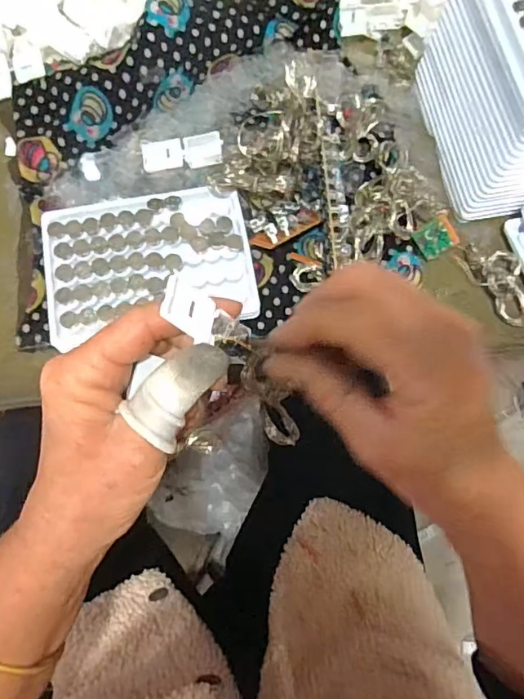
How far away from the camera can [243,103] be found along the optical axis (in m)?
0.391

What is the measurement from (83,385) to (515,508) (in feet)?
0.634

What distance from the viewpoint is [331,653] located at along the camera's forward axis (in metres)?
0.368

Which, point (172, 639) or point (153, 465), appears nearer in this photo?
point (153, 465)

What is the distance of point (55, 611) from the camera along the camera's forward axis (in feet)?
0.796

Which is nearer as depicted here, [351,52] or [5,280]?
[5,280]

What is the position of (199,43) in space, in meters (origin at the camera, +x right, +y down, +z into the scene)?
(-0.043, -0.209, 0.361)

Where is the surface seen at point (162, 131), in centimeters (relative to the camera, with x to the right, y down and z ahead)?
(-7.2, -15.6, 37.7)

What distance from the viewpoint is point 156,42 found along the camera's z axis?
0.349 m

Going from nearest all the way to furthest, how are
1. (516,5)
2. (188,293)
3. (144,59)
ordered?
(188,293)
(516,5)
(144,59)

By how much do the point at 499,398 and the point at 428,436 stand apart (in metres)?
0.954

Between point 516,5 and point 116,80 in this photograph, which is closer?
point 516,5

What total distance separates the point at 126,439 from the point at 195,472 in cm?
69.1

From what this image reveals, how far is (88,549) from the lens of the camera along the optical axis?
0.234 m

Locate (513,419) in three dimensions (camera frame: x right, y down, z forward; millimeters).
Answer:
(484, 134, 1011)

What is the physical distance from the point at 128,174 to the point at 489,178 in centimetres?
24.2

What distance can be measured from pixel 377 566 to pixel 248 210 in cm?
30.0

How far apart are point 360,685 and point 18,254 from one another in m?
0.368

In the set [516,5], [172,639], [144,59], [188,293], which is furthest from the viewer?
[172,639]

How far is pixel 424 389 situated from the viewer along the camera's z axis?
0.625 ft

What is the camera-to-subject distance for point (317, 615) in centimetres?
39.1

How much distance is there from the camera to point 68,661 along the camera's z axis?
0.401 meters

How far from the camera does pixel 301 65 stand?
0.395 meters
